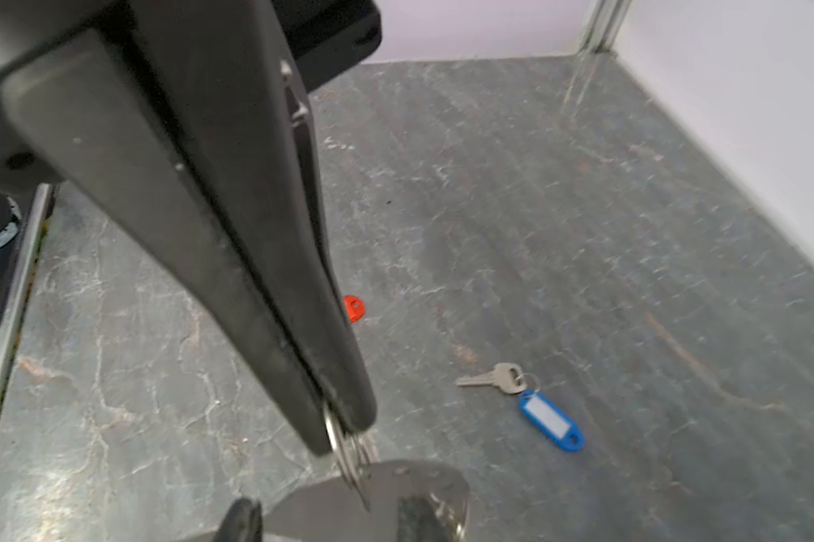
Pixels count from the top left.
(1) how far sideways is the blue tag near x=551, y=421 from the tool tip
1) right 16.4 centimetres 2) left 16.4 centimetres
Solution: 1
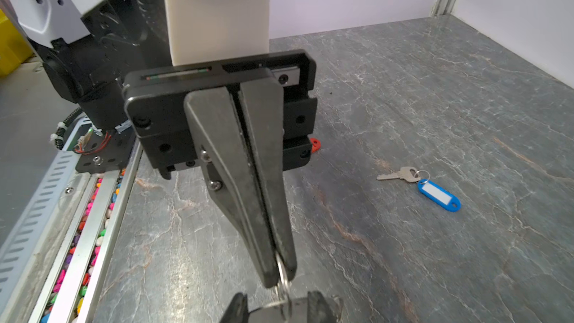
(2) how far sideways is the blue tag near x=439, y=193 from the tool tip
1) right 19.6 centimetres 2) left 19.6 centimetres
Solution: 1
